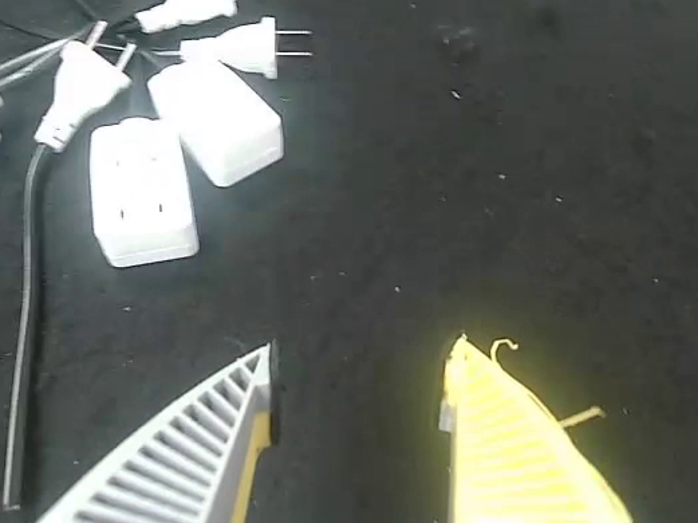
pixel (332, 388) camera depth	8 inches
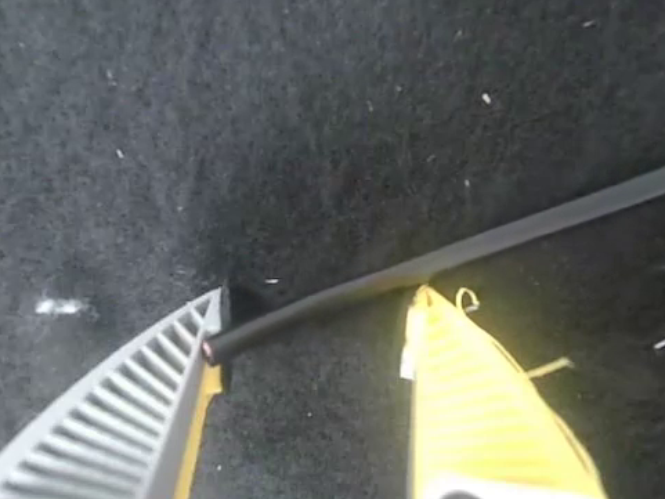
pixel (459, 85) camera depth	4 inches
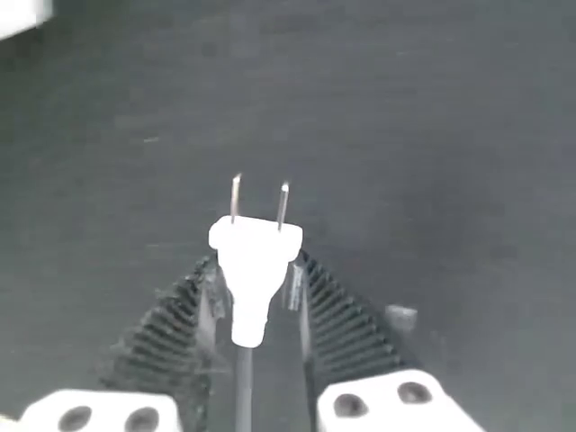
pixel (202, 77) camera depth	5 inches
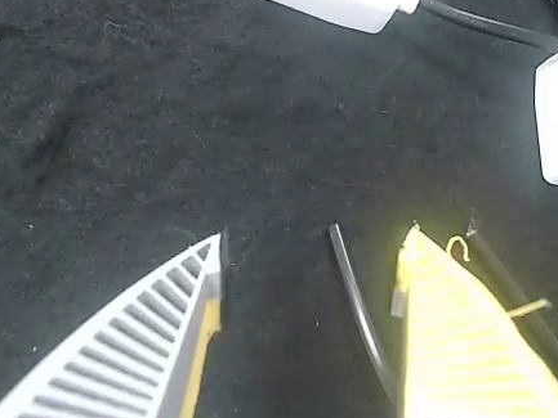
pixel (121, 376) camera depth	3 inches
